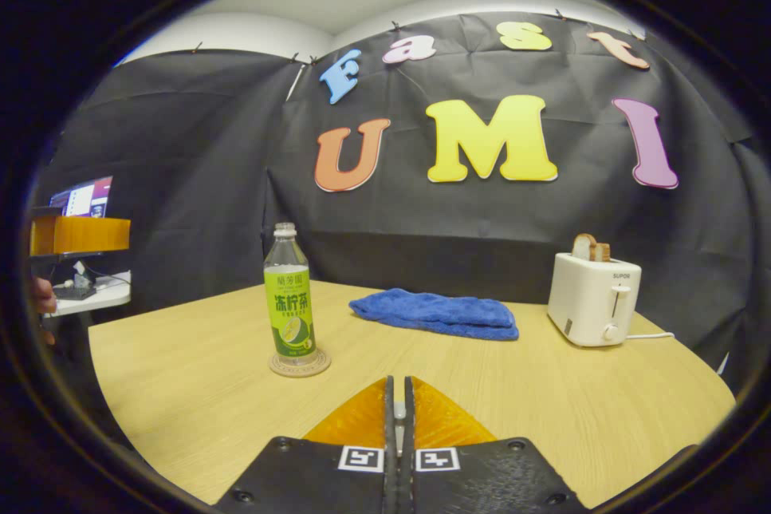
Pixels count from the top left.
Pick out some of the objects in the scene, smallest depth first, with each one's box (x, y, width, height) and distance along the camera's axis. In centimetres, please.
1. green labeled bottle: [264, 223, 53, 144], 29.2 cm
2. round wooden coaster: [269, 348, 62, 30], 33.2 cm
3. white toaster: [548, 253, 93, 93], 33.8 cm
4. bread slice: [572, 233, 25, 27], 43.4 cm
5. blue towel: [349, 288, 169, 52], 48.5 cm
6. yellow letter: [426, 95, 131, 87], 55.2 cm
7. orange letter: [314, 118, 77, 74], 86.2 cm

